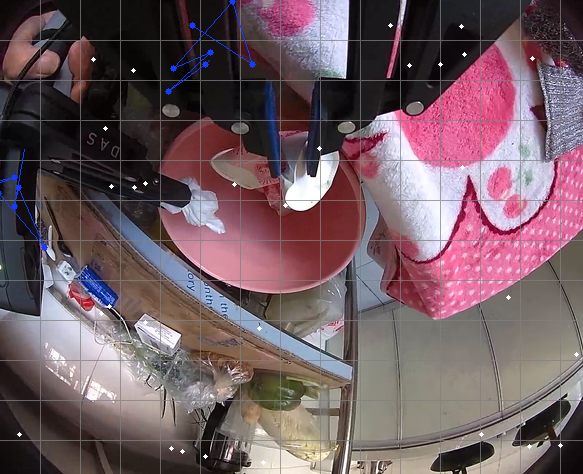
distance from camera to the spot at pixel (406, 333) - 803 millimetres
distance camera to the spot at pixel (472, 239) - 156 millimetres
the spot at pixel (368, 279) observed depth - 929 millimetres
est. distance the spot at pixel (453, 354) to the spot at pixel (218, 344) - 834 millimetres
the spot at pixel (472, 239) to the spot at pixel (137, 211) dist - 704 millimetres
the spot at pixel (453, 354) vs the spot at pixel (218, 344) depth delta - 296 millimetres
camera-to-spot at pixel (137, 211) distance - 521 millimetres
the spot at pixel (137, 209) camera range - 517 millimetres
